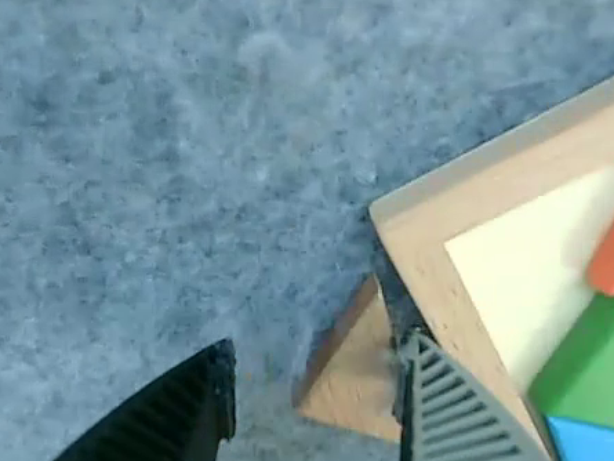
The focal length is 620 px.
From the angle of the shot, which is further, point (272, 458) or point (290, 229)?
point (272, 458)

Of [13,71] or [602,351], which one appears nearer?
[13,71]

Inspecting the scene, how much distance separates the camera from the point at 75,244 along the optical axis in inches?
4.50

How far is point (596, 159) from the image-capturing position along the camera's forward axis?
104 millimetres

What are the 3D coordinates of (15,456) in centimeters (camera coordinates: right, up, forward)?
(-6.8, -5.3, 14.0)

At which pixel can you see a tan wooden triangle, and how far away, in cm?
(348, 370), 12.2 cm

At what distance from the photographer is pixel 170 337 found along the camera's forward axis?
12.6 centimetres

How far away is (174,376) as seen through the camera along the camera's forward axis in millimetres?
108

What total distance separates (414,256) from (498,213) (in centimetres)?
1.6

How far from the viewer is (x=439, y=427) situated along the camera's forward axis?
9.5 centimetres

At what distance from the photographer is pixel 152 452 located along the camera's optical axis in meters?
0.093

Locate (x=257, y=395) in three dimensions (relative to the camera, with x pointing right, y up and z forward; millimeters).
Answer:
(-11, -37, 136)

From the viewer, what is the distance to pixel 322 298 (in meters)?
0.124

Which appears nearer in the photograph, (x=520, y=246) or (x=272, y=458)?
(x=520, y=246)

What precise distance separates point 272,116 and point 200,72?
1.4 cm

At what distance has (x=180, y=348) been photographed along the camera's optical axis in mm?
128

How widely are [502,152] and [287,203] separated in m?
0.037
